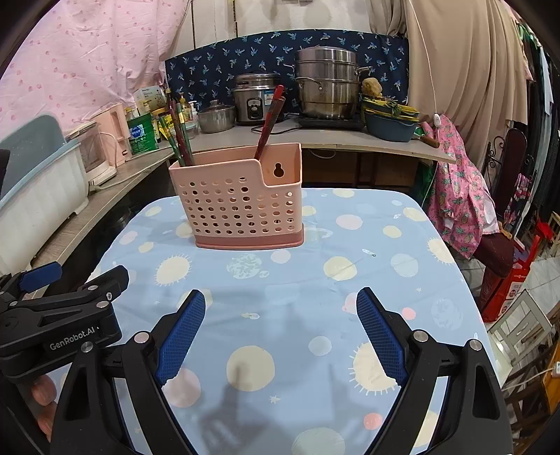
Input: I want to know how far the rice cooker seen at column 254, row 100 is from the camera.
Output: ~0.842 m
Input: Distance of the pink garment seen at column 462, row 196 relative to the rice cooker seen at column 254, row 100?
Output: ~1.014 m
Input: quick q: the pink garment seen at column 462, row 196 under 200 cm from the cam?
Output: yes
